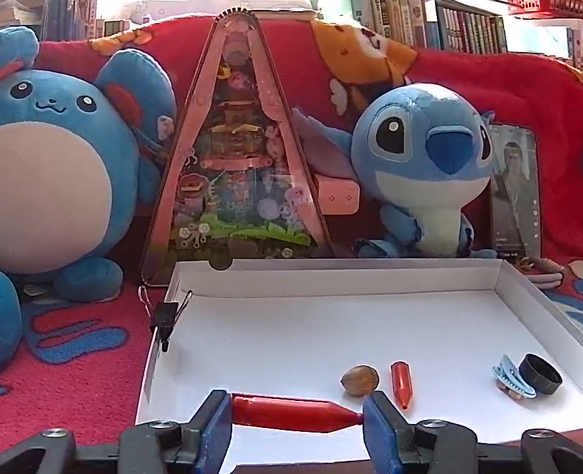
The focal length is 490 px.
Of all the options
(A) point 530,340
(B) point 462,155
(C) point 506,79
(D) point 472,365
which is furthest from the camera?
(C) point 506,79

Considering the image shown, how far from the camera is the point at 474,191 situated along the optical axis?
45.8cm

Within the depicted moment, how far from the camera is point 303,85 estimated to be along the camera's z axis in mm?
512

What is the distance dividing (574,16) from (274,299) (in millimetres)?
569

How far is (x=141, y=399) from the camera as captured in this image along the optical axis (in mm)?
239

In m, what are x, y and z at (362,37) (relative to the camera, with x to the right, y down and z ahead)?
(0.078, -0.223, 0.511)

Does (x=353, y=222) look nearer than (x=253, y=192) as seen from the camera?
No

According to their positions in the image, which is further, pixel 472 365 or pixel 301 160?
pixel 301 160

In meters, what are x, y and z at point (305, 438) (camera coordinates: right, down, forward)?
(0.008, 0.114, 0.263)

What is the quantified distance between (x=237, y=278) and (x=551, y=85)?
44.8 centimetres

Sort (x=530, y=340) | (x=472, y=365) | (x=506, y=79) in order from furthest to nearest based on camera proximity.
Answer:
1. (x=506, y=79)
2. (x=530, y=340)
3. (x=472, y=365)

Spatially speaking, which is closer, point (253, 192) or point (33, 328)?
point (33, 328)

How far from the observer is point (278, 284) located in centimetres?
41.9

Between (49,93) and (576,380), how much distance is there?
47.6 cm

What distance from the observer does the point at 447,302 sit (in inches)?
16.54

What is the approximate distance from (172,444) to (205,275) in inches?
12.50

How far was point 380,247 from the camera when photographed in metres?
0.442

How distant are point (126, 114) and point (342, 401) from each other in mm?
308

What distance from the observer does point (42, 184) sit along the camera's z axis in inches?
13.80

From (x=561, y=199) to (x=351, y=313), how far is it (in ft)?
1.183

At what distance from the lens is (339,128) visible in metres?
0.525

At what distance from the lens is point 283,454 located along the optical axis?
0.250m

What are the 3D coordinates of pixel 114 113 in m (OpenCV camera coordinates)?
(-0.157, -0.112, 0.410)
